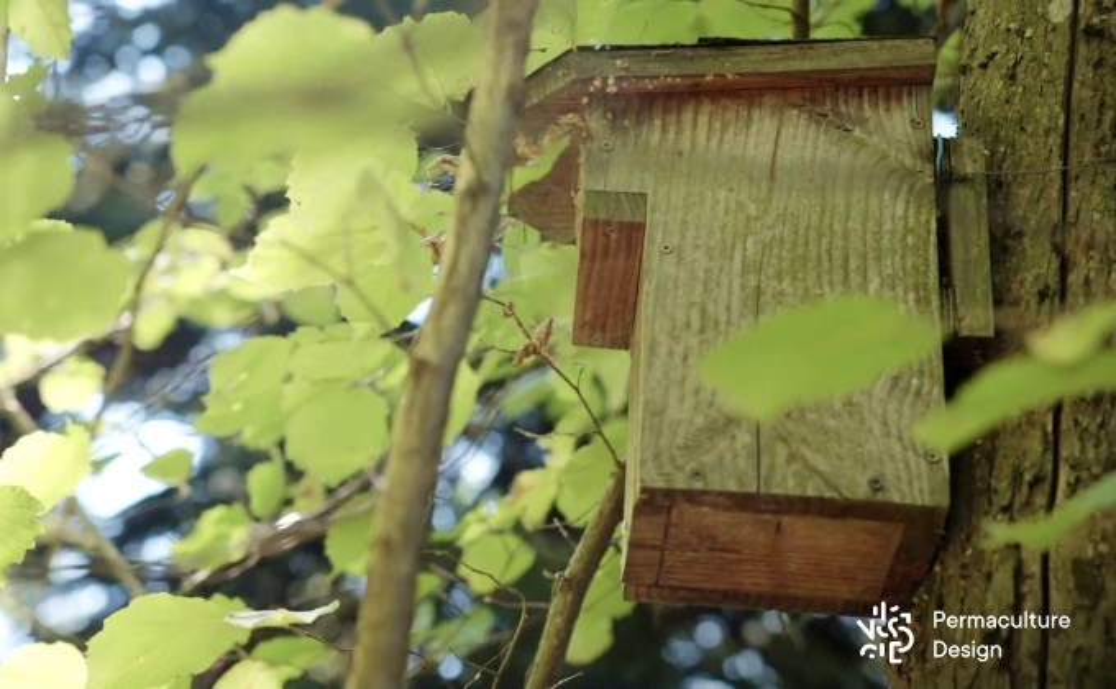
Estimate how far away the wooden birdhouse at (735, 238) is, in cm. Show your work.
Opposite edges: (750, 42), (753, 610)
True span ≈ 31.2 cm
Span in pixels = √((753 − 750)² + (610 − 42)²) = 568 px
Focal length ≈ 3400 px
Depth = focal length × true span ÷ span in pixels = 3400 × 31.2 ÷ 568 = 186.8 cm
